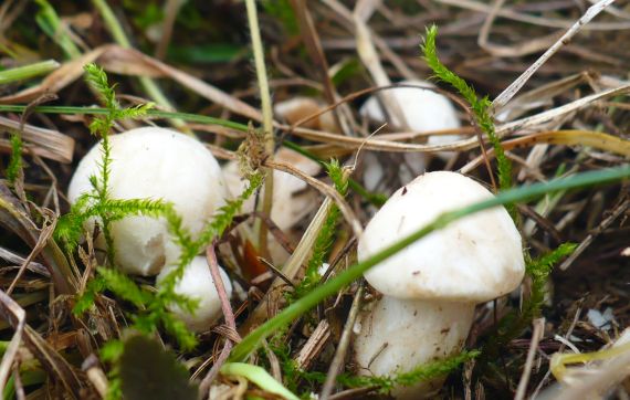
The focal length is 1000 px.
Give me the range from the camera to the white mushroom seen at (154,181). Estimated at 19.5 centimetres.
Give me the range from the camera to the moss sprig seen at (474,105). Estimated at 20.1 centimetres.
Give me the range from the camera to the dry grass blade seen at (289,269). Estimated at 20.4 centimetres.
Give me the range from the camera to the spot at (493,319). Estimated at 20.9 centimetres.
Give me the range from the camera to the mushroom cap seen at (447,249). Estimated at 17.2 centimetres.
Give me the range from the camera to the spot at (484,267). Estimated at 17.1 centimetres.
